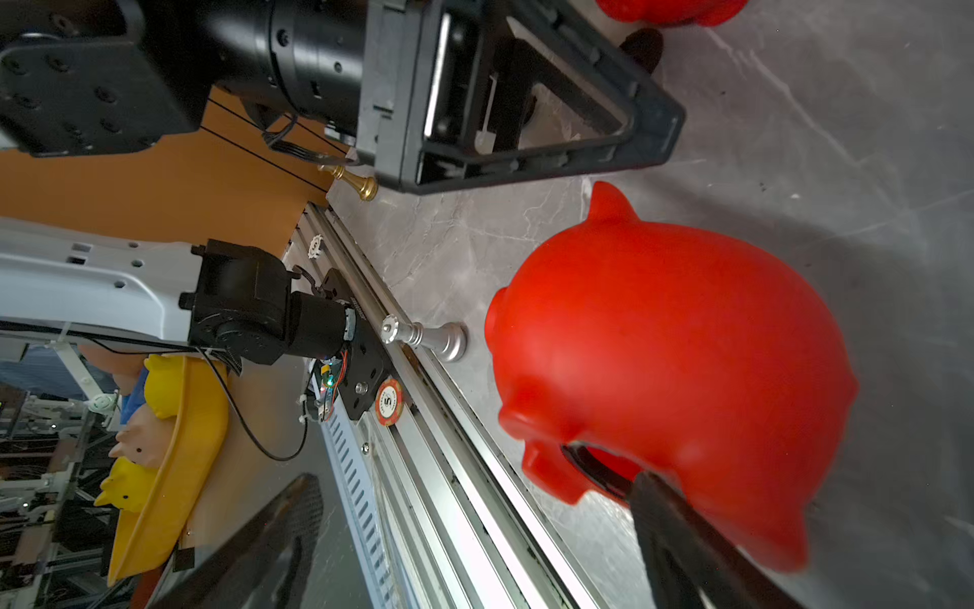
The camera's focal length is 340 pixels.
### The red piggy bank at <667, 349> on the left side of the tool?
no

### Along the approach direction, how far must the gripper still advance to reach the red piggy bank at <667, 349> (cm)? Digits only.
1.8

